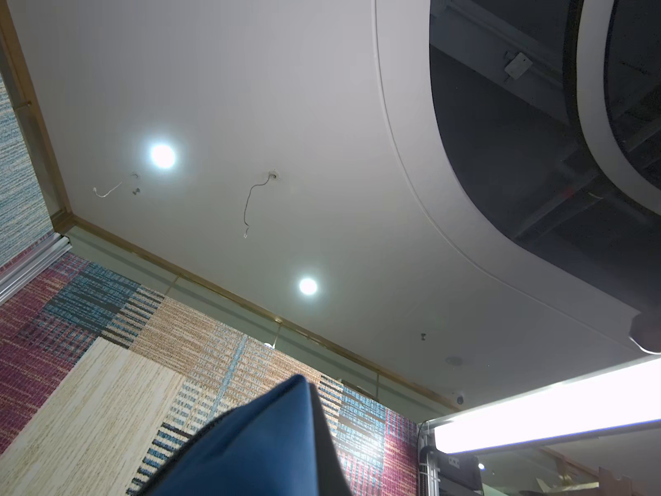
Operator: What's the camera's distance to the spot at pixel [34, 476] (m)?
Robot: Maybe 0.41 m.
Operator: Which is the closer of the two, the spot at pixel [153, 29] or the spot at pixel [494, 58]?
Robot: I'd say the spot at pixel [153, 29].
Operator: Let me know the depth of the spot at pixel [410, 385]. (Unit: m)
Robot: Maybe 2.98 m.
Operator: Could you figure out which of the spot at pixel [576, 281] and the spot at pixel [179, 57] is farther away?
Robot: Farther: the spot at pixel [576, 281]
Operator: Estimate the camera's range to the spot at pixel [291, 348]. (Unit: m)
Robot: The camera is 2.65 m from the spot at pixel [291, 348].
